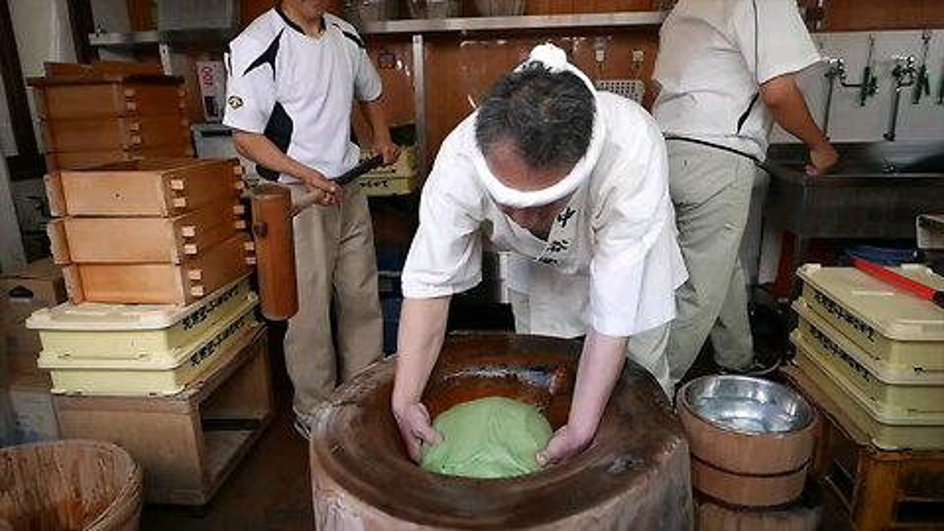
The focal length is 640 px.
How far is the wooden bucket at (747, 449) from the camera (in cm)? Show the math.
Edge pixels: (679, 418), (817, 418)
Real span ≈ 27.2 cm
Apparent span = 817 - 679 = 138 px
Depth = focal length × real span / apparent span = 640 × 27.2 / 138 = 126.1 cm
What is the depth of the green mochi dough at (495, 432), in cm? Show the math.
Edge pixels: (433, 425), (551, 437)
Real span ≈ 22.5 cm
Apparent span = √((551 - 433)² + (437 - 425)²) = 119 px
Depth = focal length × real span / apparent span = 640 × 22.5 / 119 = 121.0 cm
